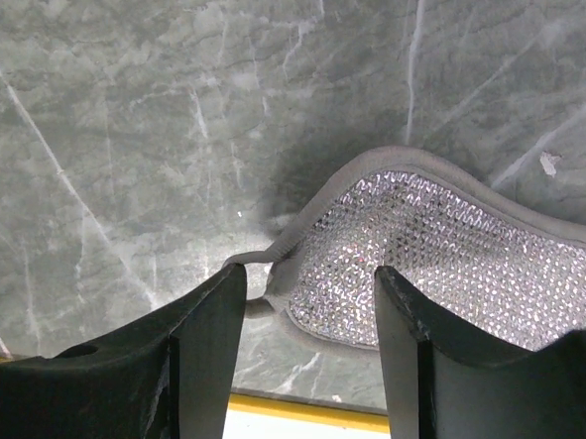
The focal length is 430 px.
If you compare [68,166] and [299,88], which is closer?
[299,88]

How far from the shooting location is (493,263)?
15.5 centimetres

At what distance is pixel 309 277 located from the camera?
168 mm

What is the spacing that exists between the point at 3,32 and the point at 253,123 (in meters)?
0.094

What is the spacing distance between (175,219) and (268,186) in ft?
0.140

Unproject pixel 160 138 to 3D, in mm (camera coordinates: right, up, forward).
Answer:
(-50, 31, 166)

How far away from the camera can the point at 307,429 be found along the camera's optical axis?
21.5 centimetres

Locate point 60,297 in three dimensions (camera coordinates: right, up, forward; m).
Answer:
(-0.107, -0.036, 0.208)

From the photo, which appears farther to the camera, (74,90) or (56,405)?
(74,90)

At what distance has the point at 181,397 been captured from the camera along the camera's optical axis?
0.088m

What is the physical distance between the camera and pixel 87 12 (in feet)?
0.500

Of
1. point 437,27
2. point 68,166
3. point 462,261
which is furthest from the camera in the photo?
point 68,166

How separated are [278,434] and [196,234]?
115mm

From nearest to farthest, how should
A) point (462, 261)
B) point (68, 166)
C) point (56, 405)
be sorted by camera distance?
1. point (56, 405)
2. point (462, 261)
3. point (68, 166)

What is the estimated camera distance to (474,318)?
0.543ft

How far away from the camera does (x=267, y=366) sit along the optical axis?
0.669ft

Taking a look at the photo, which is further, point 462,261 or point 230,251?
point 230,251

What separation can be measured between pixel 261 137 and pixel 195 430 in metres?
0.099

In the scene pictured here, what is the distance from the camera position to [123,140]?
0.170 m

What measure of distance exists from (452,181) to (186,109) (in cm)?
9.9

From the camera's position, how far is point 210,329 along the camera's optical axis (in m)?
0.109

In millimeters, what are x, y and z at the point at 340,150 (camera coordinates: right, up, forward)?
(18, 25, 155)

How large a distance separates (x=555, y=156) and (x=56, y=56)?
18.1 cm
